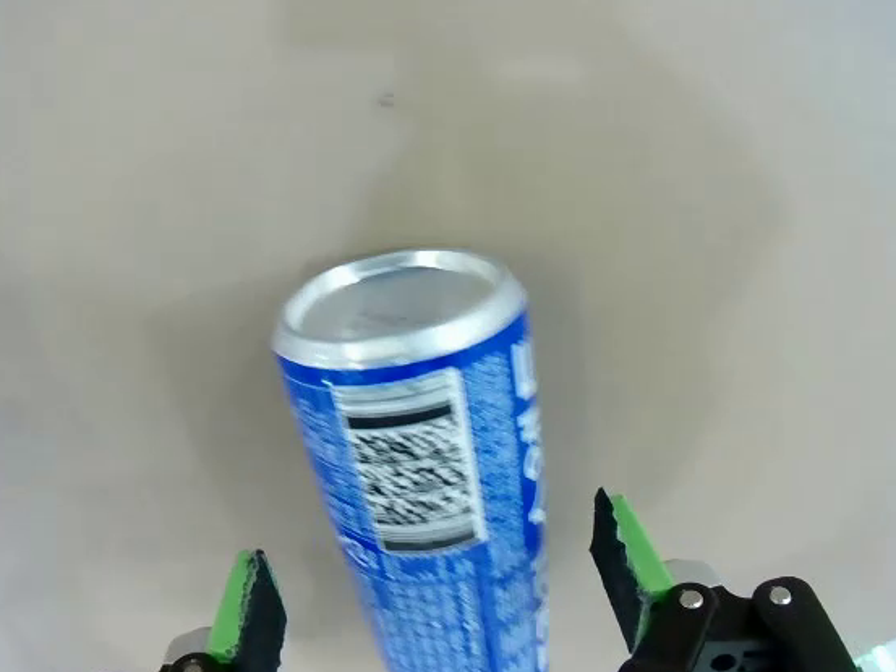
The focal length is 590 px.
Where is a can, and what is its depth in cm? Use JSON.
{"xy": [402, 347], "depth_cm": 10.0}
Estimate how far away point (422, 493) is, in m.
0.110
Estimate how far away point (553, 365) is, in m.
0.154
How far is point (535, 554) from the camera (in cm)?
13.0
